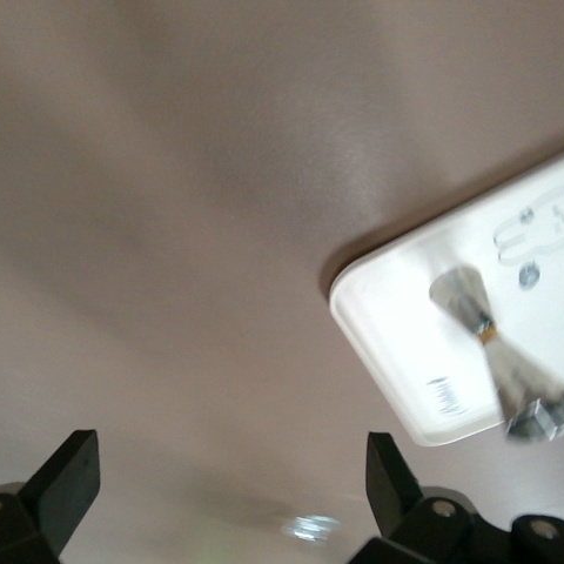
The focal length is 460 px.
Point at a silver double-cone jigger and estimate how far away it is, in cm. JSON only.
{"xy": [541, 408], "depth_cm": 26.3}
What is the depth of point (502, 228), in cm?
31.1
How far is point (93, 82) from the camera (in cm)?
21.3
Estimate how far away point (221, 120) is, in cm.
23.4
